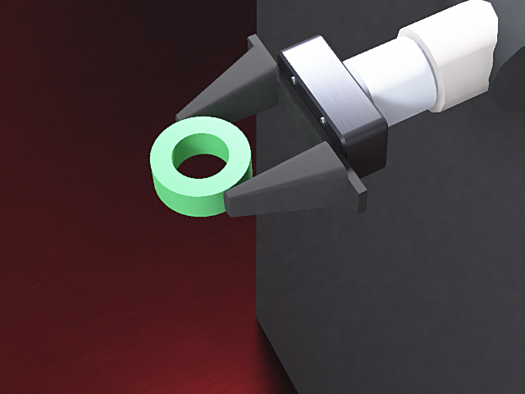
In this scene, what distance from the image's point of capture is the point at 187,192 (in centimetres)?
72.1

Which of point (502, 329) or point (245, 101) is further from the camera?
point (502, 329)

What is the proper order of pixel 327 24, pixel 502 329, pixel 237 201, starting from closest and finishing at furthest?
pixel 237 201 < pixel 502 329 < pixel 327 24

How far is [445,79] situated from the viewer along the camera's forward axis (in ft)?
2.476

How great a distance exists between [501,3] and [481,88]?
49mm

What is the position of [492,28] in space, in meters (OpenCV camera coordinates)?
(0.131, -0.096, 0.762)

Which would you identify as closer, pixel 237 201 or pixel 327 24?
pixel 237 201

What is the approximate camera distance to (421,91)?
75.6 centimetres

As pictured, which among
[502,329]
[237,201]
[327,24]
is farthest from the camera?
[327,24]

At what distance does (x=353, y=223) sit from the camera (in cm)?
140.1

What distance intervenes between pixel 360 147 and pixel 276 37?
0.702 meters

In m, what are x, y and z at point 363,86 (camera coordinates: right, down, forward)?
(0.057, -0.062, 0.747)

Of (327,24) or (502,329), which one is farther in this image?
(327,24)

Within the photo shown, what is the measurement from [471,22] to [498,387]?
1.679 feet

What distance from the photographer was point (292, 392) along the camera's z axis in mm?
1898

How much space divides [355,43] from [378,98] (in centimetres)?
47.2

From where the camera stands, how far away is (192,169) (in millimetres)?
2129

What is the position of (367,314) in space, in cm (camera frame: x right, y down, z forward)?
(11.5, 12.9, 146.8)

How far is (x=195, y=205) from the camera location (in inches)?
28.60

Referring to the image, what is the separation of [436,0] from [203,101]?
12.96 inches

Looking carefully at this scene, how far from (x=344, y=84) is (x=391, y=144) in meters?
0.478

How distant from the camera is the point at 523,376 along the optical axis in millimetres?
1126

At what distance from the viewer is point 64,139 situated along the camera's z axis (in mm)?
2163
